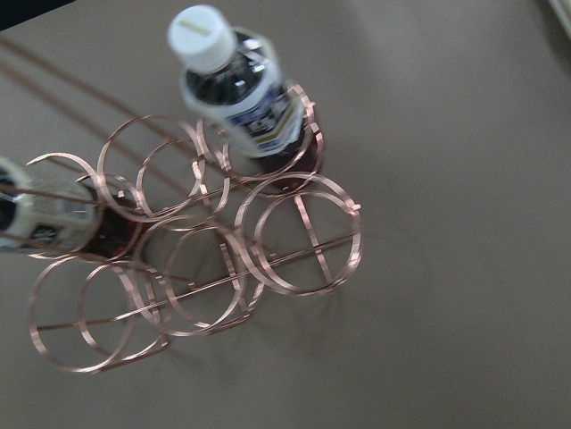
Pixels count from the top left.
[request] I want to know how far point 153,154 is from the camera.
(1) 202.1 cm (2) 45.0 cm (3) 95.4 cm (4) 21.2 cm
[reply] (2)
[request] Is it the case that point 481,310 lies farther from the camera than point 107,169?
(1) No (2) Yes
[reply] (1)
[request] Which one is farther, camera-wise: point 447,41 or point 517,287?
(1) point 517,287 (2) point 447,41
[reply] (2)
